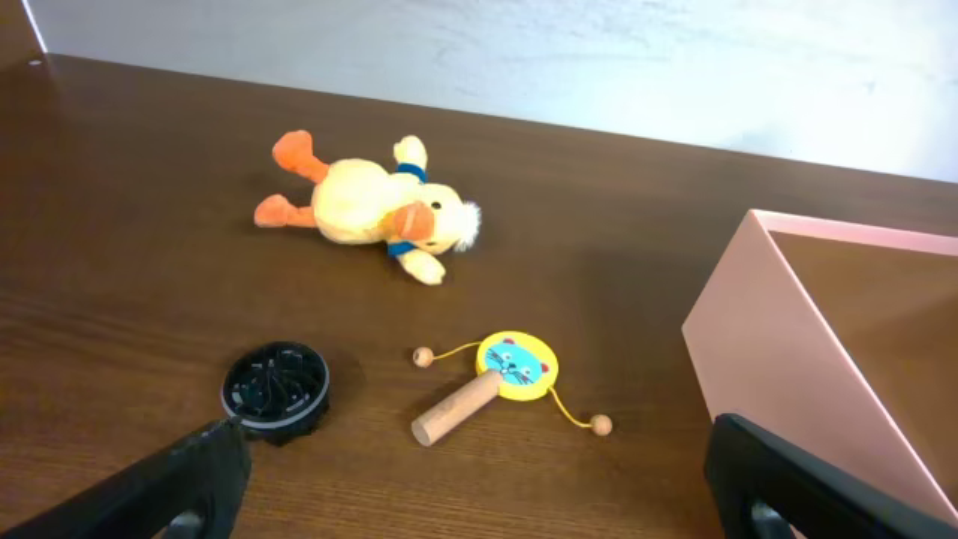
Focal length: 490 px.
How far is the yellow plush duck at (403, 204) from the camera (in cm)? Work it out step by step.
True size ~ 15.3 cm
Opposite edges: (275, 160), (477, 230)
Apparent size = sqrt((477 - 275)**2 + (230 - 160)**2) = 214 px
Depth = focal length * true size / apparent size = 490 * 15.3 / 214 = 35.0 cm
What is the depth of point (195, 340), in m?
0.285
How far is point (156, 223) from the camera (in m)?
0.363
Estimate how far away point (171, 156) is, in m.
0.438
